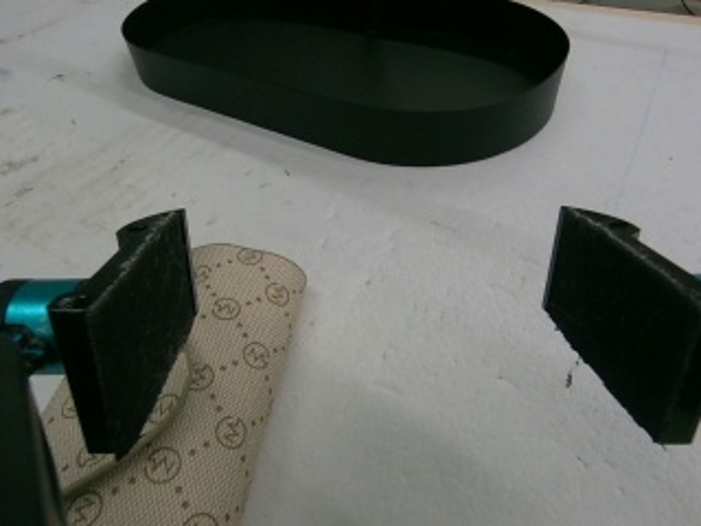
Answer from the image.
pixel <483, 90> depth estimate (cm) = 28.3
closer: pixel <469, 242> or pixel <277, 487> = pixel <277, 487>
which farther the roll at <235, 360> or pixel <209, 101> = pixel <209, 101>
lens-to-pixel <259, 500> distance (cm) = 13.0
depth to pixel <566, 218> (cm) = 10.6
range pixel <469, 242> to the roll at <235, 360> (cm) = 10.9
